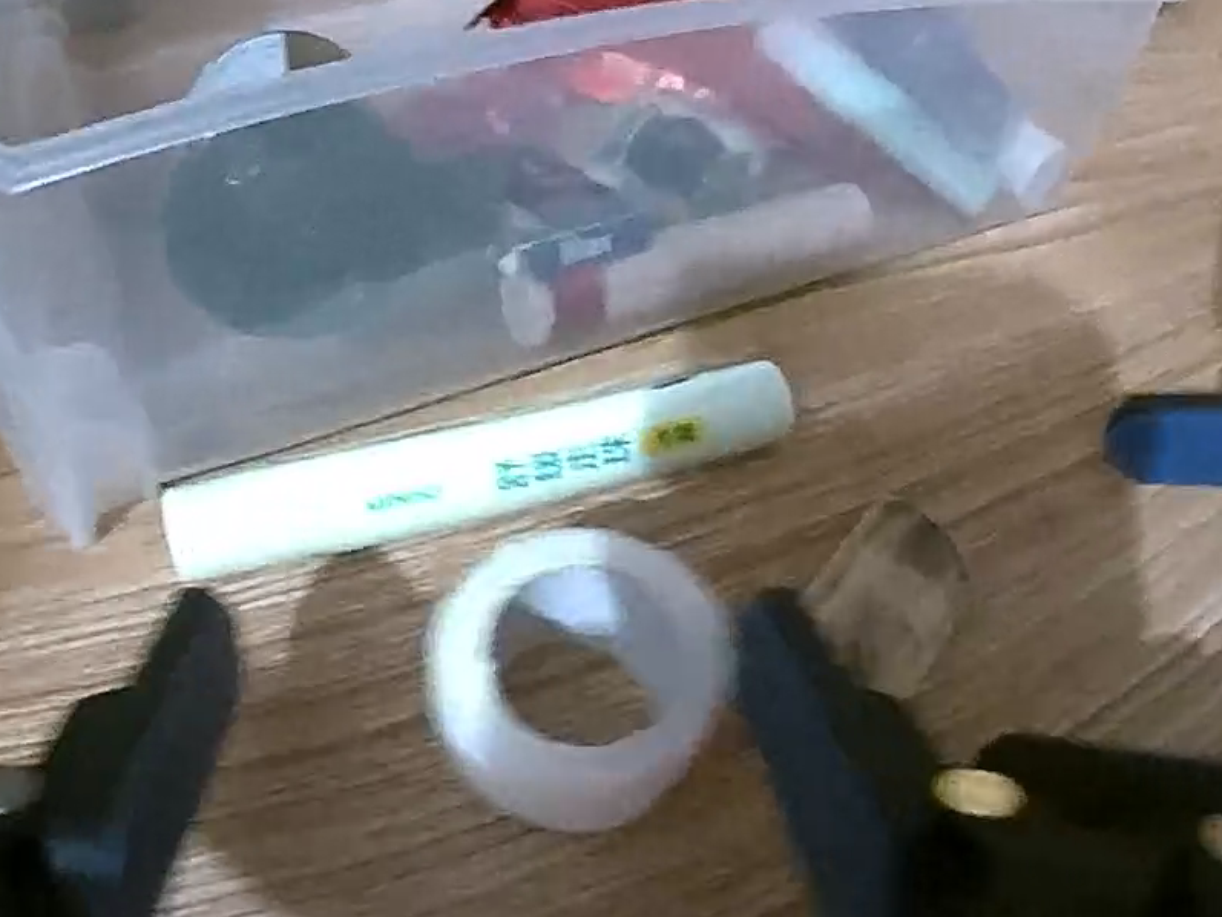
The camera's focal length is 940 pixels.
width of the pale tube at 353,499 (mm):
15
